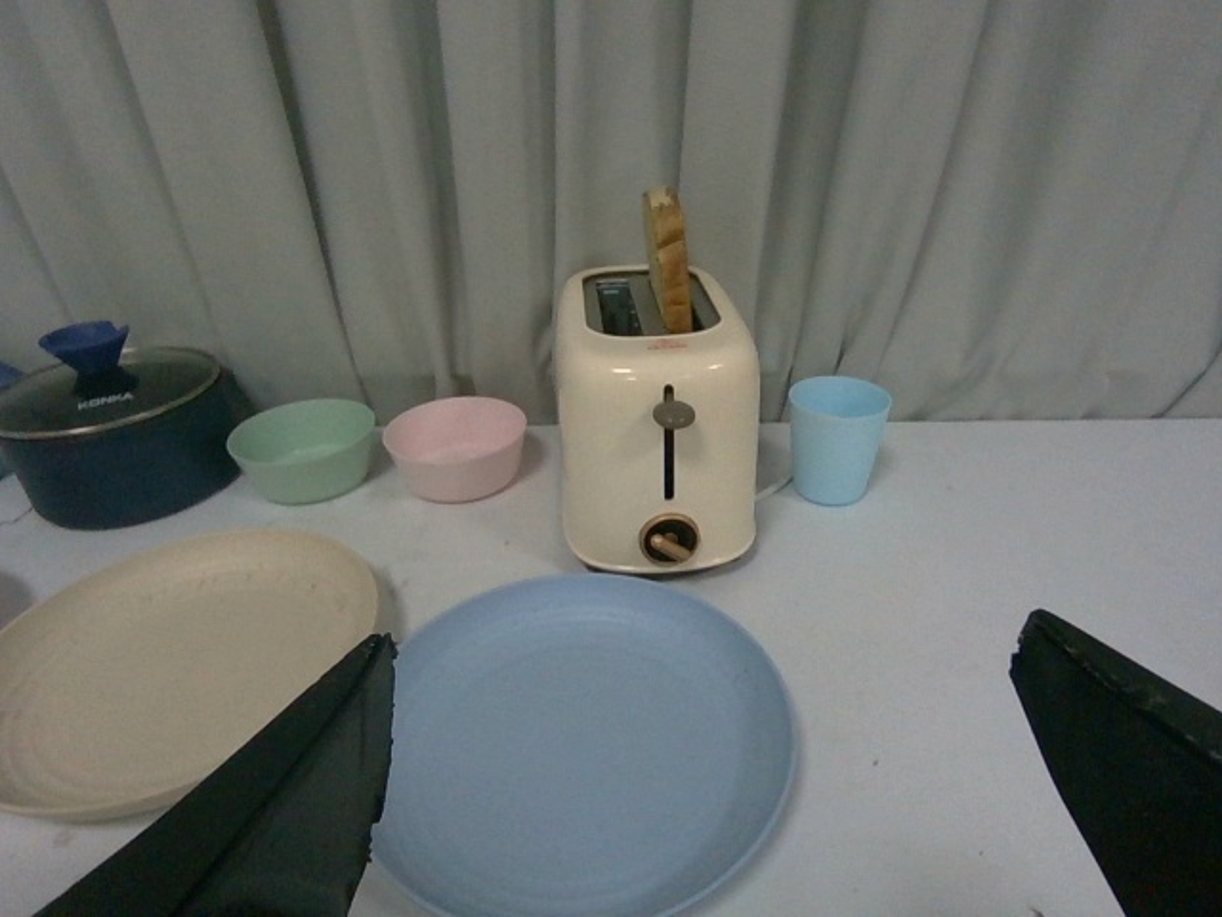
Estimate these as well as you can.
which one is more distant the green bowl @ (312, 463) or the cream toaster @ (659, 405)
Answer in a sentence.
Answer:
Out of the green bowl @ (312, 463) and the cream toaster @ (659, 405), the one further from the camera is the green bowl.
I'd like to know the width of the green bowl @ (312, 463). Answer in a sentence.
Answer:
To fit around the green bowl @ (312, 463), the fingers should spread 11.0 cm.
The blue plate @ (596, 749) is how far from the camera? Answer in a sentence.
Answer:
From the lens, the blue plate @ (596, 749) is about 39.4 cm away.
